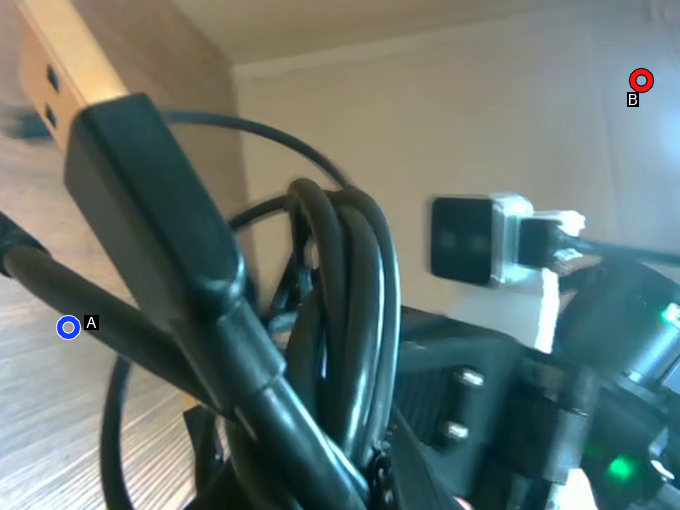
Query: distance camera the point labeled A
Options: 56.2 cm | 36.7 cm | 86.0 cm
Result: 36.7 cm
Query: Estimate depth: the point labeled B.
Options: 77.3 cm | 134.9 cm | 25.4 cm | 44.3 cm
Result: 77.3 cm
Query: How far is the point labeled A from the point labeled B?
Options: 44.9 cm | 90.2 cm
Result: 90.2 cm
